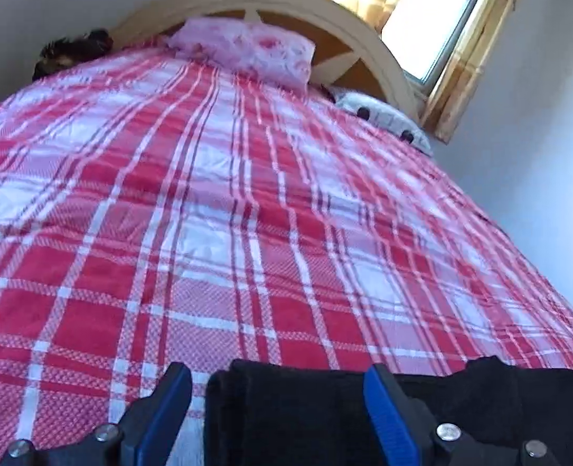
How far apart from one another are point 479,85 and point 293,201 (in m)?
2.20

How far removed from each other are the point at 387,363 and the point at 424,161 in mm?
1297

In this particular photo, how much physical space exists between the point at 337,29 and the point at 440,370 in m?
1.76

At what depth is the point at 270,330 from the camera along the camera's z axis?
19.5 centimetres

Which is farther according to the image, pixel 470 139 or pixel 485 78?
pixel 470 139

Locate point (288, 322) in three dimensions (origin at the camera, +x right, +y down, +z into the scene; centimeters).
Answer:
(0.2, 5.9, 20.8)

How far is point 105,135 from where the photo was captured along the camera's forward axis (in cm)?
31.4

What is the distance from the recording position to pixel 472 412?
0.558 feet

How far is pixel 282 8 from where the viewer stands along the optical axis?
1381 mm

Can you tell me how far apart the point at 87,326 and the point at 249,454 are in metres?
0.10

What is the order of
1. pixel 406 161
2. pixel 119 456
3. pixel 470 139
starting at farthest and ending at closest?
1. pixel 470 139
2. pixel 406 161
3. pixel 119 456

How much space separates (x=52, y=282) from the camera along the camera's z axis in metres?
0.15

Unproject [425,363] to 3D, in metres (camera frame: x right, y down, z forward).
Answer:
(0.117, 0.104, 0.235)

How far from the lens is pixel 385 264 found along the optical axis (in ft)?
1.12

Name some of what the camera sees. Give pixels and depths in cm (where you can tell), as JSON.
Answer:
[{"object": "curved headboard", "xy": [339, 20], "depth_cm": 145.6}, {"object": "pink pillow", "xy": [254, 49], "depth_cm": 108.2}, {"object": "window", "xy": [434, 15]}]

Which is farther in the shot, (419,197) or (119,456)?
(419,197)

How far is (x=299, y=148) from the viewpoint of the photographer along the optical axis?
530mm

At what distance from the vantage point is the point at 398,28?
162.5cm
